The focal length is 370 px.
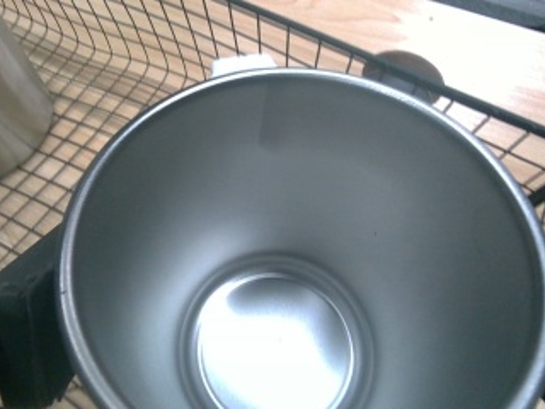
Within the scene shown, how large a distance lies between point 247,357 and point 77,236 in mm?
65

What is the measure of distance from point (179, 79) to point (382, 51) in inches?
5.23

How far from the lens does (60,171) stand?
19.0 centimetres

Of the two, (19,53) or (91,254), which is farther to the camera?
(19,53)

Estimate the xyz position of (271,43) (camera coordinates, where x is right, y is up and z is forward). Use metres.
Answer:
(-0.001, 0.107, 0.246)

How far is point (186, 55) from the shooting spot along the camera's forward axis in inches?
9.28

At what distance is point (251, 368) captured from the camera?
106 mm

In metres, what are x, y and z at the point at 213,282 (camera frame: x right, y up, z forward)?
(-0.019, -0.024, 0.115)

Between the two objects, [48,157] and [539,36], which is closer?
[48,157]

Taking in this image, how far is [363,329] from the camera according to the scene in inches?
4.31

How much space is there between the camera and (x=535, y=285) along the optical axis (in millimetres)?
67

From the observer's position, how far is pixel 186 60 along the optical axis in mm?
232

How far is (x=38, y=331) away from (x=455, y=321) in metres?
0.083

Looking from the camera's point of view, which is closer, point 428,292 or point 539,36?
point 428,292

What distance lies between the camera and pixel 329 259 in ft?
0.376

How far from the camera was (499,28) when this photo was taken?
10.31 inches

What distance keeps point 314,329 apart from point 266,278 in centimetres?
2.2

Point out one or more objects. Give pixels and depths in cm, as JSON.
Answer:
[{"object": "open steel cup", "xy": [307, 247], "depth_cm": 11.6}]
